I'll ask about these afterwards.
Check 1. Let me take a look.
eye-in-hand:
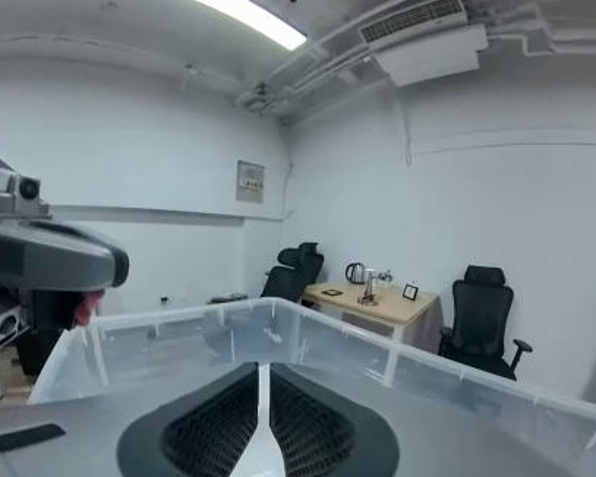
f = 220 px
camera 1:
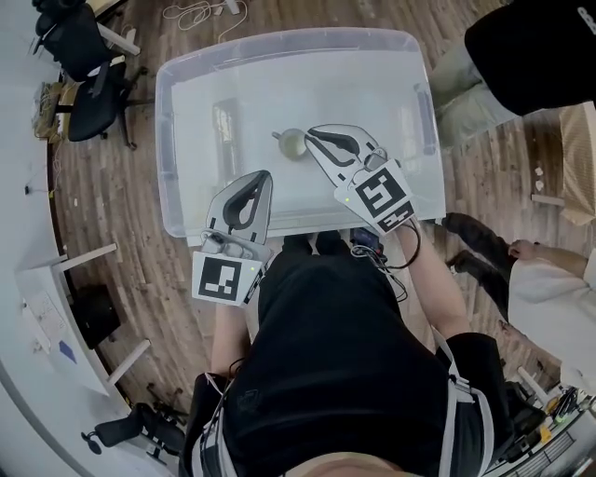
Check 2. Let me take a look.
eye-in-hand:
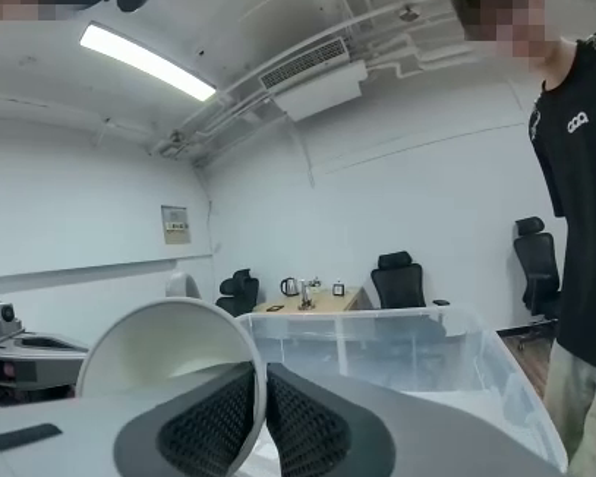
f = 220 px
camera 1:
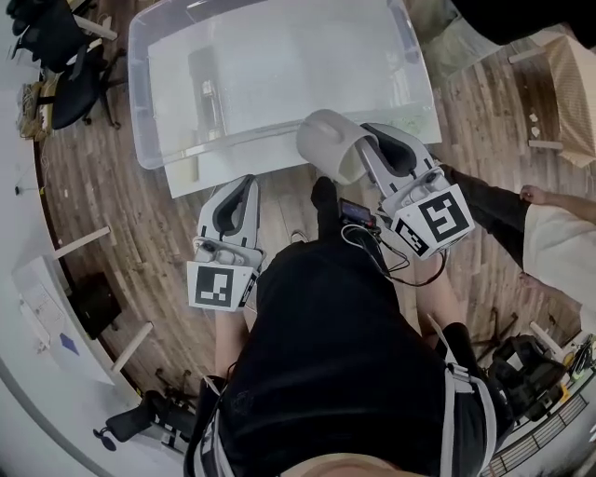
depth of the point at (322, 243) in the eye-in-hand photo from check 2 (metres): 2.69
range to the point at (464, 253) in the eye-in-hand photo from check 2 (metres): 2.10
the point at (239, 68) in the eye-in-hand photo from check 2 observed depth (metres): 2.18
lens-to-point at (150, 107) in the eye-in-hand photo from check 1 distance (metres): 1.87
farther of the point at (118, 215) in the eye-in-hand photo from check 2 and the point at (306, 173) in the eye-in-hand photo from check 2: point at (306, 173) in the eye-in-hand photo from check 2
